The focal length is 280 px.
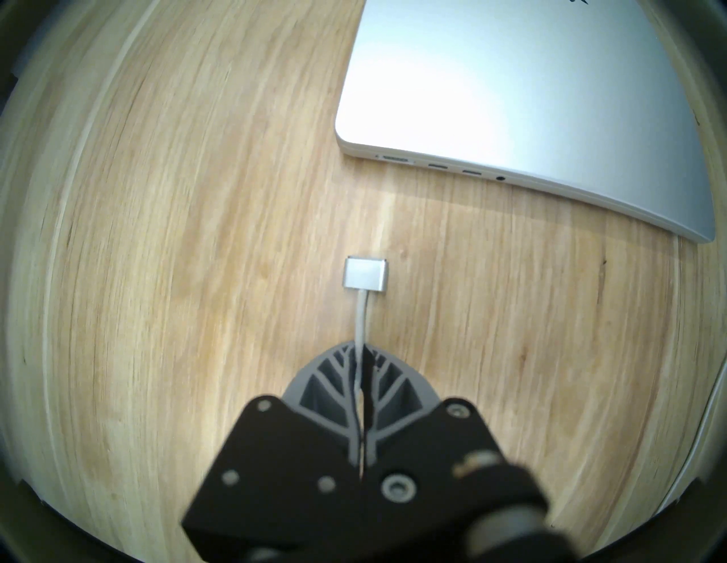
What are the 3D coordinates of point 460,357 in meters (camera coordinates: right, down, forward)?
(0.044, 0.036, 0.117)

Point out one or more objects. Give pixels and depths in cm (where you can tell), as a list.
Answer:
- white charging cable (361, 314)
- port (394, 158): 11.6 cm
- closed silver MacBook (532, 98): 10.9 cm

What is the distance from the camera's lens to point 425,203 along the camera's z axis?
0.123 m

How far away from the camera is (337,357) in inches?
4.13

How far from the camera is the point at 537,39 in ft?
0.366

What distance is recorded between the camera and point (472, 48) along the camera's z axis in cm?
11.2

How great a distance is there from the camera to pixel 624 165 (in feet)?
0.343

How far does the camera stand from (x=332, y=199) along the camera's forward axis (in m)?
0.125

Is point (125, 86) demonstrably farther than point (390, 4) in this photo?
Yes

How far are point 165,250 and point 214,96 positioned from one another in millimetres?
85

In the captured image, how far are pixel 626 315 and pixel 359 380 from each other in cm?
13.4

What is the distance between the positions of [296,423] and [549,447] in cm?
12.2

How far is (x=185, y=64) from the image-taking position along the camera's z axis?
5.39 inches

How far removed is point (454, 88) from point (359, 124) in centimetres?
4.5

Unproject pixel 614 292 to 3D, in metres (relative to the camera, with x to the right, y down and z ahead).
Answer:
(0.124, 0.008, 0.116)

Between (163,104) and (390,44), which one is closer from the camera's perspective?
(390,44)

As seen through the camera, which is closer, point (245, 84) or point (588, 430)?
point (588, 430)

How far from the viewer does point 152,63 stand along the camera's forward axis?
139 millimetres
